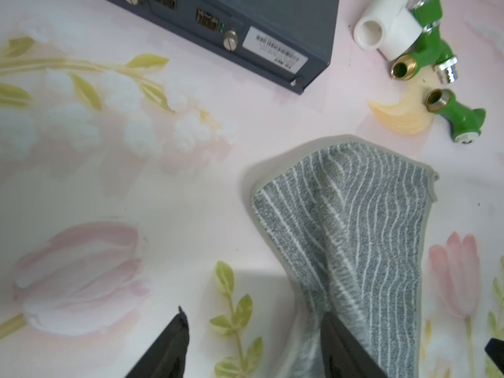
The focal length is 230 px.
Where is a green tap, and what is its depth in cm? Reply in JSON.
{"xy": [466, 120], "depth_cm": 27.7}
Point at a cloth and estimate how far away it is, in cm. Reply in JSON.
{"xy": [343, 211], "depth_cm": 19.5}
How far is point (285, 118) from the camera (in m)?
0.201
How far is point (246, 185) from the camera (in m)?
0.182
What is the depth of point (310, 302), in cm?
19.0
